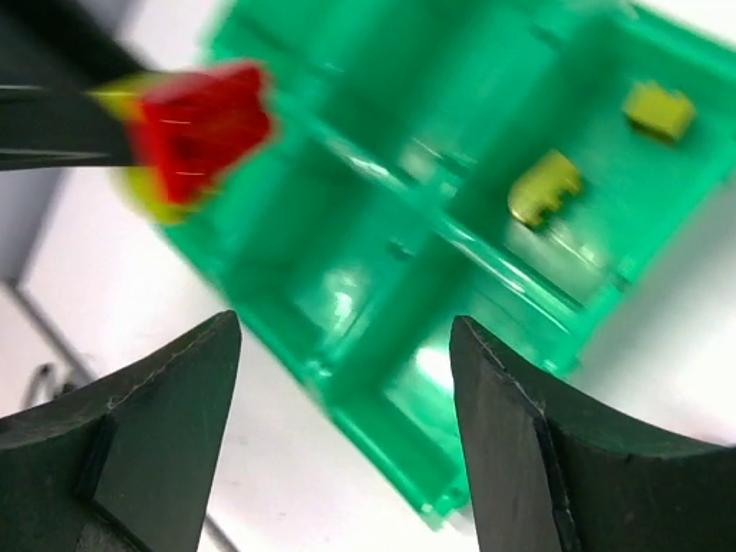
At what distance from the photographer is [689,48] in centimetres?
32.1

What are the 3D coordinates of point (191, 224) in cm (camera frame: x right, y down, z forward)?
(-16.5, -4.8, 52.2)

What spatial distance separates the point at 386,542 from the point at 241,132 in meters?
0.371

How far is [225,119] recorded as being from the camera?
0.558 feet

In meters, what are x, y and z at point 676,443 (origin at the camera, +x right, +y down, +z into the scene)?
(0.038, 0.021, 0.070)

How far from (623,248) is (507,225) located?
7.7 cm

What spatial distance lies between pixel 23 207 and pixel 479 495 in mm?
742

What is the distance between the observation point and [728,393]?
33.6 centimetres

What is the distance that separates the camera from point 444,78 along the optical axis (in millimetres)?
436

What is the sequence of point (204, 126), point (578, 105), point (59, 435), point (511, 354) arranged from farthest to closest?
point (578, 105)
point (204, 126)
point (511, 354)
point (59, 435)

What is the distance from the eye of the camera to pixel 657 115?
331mm

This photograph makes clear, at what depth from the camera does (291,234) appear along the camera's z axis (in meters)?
0.449

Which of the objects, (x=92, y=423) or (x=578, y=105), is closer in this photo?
(x=92, y=423)

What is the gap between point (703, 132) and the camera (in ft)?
1.134

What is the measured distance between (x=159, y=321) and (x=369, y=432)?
0.295 meters

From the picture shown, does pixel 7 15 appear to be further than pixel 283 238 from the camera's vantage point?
No

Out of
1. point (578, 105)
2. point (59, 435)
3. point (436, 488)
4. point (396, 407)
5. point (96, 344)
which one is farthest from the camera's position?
point (96, 344)

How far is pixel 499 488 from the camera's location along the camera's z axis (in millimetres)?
96

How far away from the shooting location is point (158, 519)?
0.313ft

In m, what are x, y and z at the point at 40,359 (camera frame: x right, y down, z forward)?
(-0.397, 0.101, 0.677)

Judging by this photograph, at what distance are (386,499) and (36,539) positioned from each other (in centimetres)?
41.2

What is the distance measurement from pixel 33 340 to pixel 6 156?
592mm

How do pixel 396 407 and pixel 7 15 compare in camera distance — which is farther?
pixel 396 407
